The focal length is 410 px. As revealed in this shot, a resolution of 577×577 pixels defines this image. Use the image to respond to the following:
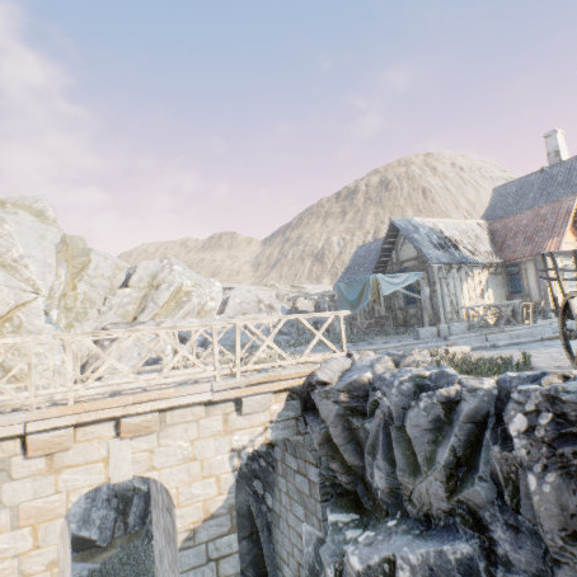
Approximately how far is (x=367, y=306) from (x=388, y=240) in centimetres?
513

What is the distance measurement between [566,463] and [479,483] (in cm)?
125

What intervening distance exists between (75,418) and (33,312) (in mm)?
19666

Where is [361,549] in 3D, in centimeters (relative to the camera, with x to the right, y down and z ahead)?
(105, 372, 584)

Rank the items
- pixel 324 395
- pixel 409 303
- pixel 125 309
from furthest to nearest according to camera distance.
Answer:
pixel 125 309 → pixel 409 303 → pixel 324 395

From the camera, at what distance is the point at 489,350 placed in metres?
10.0

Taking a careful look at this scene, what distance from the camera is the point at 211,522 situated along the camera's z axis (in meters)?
7.91

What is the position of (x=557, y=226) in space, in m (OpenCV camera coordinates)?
(13.77, -3.14, 20.29)

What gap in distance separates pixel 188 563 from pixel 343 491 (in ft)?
10.8

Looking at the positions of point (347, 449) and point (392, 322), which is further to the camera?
point (392, 322)

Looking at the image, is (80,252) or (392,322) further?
(80,252)

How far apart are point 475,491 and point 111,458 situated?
5886mm

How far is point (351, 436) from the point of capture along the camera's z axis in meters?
7.43

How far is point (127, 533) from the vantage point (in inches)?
681

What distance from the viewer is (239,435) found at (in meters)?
8.34

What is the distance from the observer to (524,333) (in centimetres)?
1599

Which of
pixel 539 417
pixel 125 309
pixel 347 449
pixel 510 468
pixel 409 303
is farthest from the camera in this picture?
pixel 125 309

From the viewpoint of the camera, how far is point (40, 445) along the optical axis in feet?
22.1

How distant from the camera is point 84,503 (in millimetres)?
17648

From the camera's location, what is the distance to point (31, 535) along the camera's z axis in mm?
6726

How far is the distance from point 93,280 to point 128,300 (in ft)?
10.8

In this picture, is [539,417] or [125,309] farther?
[125,309]

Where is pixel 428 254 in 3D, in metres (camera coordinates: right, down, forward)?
(7.10, -1.68, 20.20)
